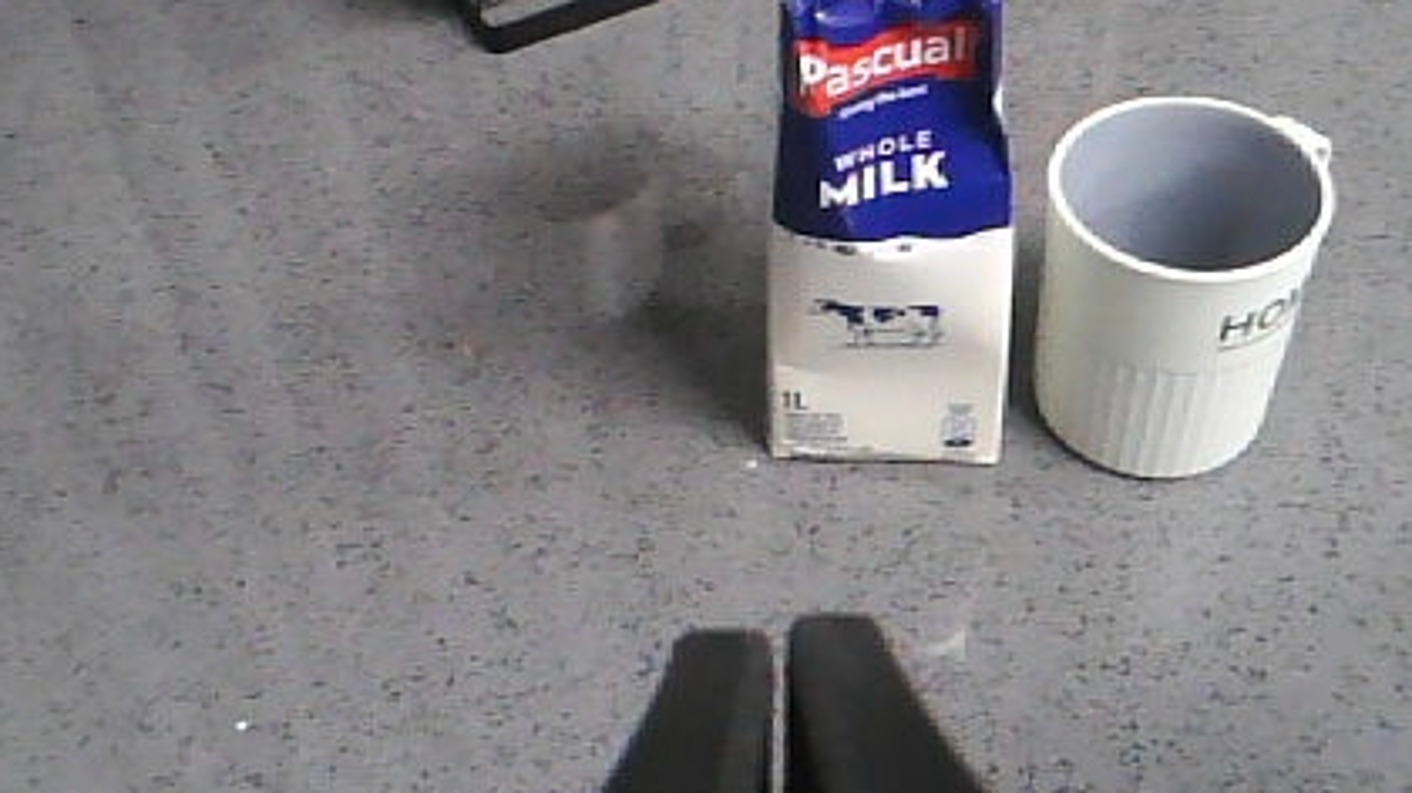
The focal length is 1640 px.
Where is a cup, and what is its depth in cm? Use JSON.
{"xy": [1191, 203], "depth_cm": 53.6}
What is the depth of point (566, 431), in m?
0.554
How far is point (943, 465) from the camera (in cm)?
54.3
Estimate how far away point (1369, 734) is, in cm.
46.8
